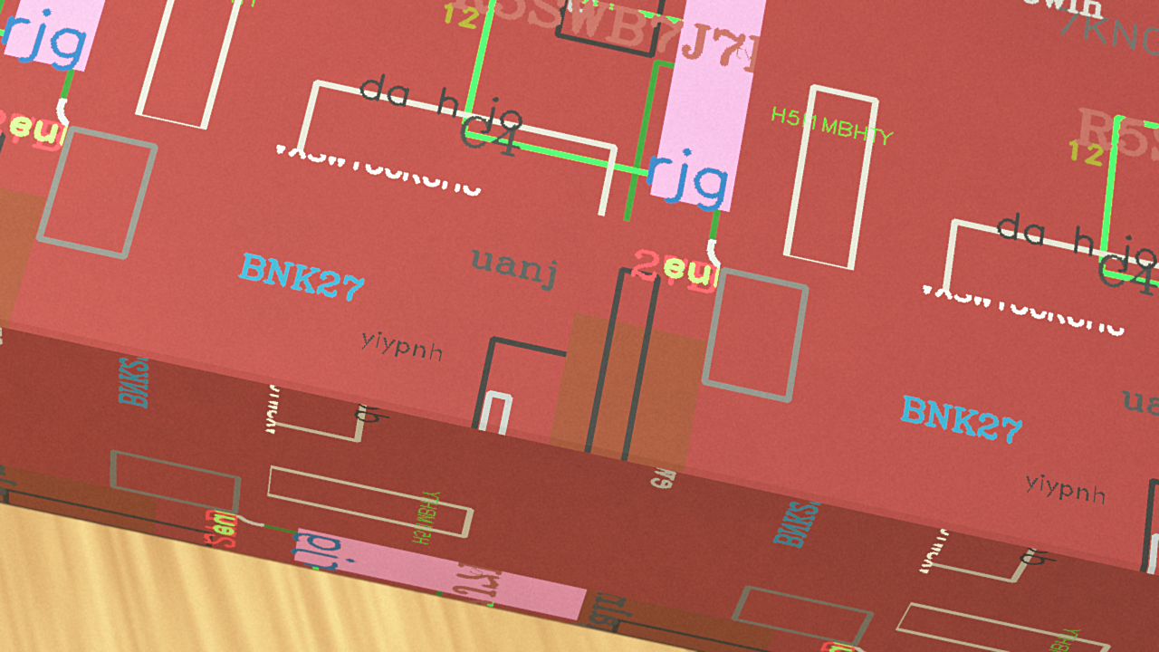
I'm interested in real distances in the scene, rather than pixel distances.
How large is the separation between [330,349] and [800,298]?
6.9cm

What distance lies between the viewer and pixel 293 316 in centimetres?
45.8

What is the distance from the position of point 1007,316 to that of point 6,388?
0.146 metres

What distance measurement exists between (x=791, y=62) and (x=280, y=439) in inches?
3.80

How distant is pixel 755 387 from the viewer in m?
0.462

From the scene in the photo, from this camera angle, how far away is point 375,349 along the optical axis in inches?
17.99

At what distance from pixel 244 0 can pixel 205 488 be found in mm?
73

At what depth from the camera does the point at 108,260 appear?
0.458m

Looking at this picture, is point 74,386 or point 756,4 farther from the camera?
point 756,4

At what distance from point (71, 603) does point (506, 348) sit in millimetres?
87

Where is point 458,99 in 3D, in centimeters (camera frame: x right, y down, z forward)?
(-1.8, -3.4, 47.8)

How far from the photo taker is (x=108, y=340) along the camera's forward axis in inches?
17.79

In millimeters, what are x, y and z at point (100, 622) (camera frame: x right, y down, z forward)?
(-73, 45, 496)

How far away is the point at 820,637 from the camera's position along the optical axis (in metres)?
0.494

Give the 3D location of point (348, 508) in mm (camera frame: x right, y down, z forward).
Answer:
(-35, 27, 483)

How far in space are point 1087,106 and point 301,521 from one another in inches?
5.31

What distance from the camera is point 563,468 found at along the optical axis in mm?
460

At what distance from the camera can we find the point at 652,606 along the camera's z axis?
495mm

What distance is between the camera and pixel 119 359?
454mm
